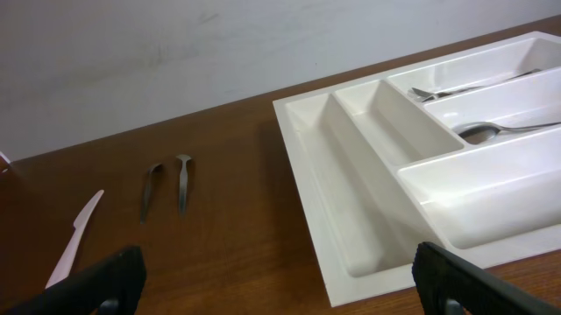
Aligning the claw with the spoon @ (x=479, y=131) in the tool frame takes 0.24 metres to the right and 0.05 metres down.
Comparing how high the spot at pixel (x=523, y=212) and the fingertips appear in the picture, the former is higher.
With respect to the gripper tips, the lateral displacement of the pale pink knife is 0.26 metres to the left.
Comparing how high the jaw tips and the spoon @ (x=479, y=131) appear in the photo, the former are lower.
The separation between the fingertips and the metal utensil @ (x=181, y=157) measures 0.41 metres.
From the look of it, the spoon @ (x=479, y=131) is 0.35 metres from the camera.
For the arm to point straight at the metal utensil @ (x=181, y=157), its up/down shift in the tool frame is 0.13 metres down.
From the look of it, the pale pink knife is 0.33 metres from the camera.
